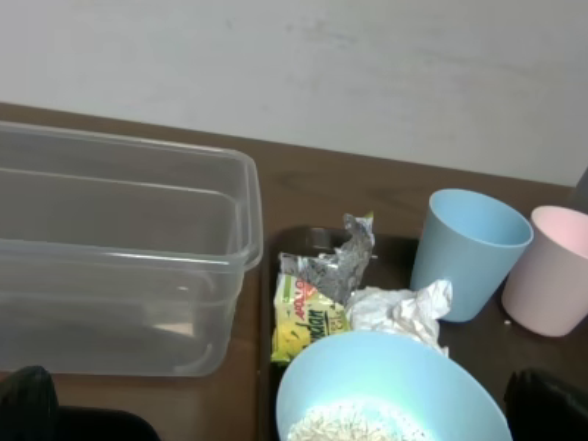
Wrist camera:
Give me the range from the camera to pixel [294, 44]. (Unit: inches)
21.8 inches, roughly.

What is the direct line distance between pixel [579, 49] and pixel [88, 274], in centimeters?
Straight line: 60.5 centimeters.

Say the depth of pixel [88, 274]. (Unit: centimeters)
22.8 centimeters, roughly.

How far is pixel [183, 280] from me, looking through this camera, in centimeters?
23.8 centimeters, roughly.

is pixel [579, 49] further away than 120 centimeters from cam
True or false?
false

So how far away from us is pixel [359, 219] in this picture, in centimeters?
Approximately 36.7 centimeters.

